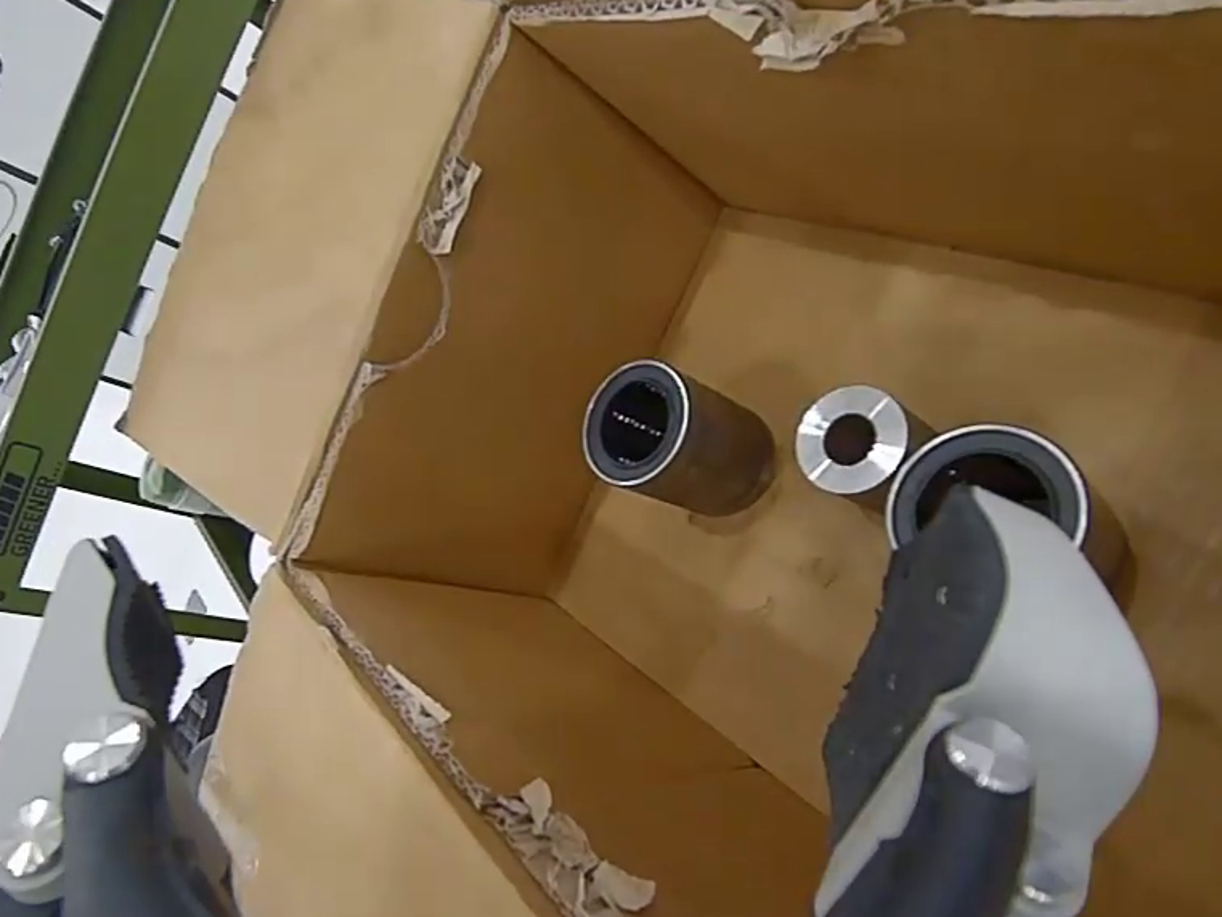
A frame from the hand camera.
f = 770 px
Q: Is the round metal tube located at column 691, row 455 too wide for gripper fingers that max out at 2cm?
A: Yes.
Q: Picture-wise, is the box located at column 1126, row 71 up or down from the round metal tube located at column 691, row 455?
A: Up.
Q: Moving the box located at column 1126, row 71 horizontally to reach the round metal tube located at column 691, row 455: right or left?
A: Left.
Q: Tell me whether the round metal tube located at column 691, row 455 has to head closer to the camera or farther from the camera to reach the box located at column 1126, row 71.
A: Closer.
